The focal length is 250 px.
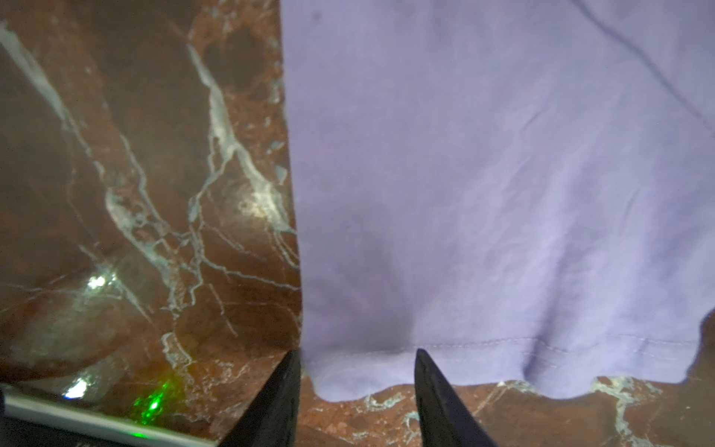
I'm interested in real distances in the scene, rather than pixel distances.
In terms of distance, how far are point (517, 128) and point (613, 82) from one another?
30mm

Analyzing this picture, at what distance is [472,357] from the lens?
0.110 metres

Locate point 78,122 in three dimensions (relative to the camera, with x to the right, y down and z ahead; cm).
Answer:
(-8.1, -2.7, 7.3)

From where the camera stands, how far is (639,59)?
0.244 ft

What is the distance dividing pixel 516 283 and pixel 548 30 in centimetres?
7.9

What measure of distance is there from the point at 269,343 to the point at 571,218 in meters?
0.123

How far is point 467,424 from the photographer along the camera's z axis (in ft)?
0.202

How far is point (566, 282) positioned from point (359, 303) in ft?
0.271

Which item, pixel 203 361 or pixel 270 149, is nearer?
pixel 270 149

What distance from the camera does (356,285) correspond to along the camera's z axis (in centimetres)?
9.6

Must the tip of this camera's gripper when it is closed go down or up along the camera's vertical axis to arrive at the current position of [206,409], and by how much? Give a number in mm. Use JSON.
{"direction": "down", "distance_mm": 28}

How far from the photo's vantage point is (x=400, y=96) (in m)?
0.075

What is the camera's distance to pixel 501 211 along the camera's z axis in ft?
0.289

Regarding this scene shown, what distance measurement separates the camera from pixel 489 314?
0.103 meters

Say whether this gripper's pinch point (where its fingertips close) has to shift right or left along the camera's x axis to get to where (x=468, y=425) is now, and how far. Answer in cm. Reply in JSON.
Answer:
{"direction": "right", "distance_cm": 2.8}

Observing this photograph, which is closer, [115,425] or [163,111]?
[163,111]

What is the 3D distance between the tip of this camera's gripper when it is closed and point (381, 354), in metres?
0.017

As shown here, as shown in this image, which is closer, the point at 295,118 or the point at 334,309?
the point at 295,118

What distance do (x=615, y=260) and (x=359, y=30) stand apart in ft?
0.396

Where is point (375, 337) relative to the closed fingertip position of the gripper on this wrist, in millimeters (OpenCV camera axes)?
(9, -6, 10)

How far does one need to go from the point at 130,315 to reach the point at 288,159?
0.274 feet

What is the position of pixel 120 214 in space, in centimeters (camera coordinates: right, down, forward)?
(-7.7, -0.3, 8.2)

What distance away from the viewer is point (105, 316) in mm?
94

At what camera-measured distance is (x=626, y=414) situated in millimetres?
129

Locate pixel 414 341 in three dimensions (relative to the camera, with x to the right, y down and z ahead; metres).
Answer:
(0.025, 0.047, 0.106)
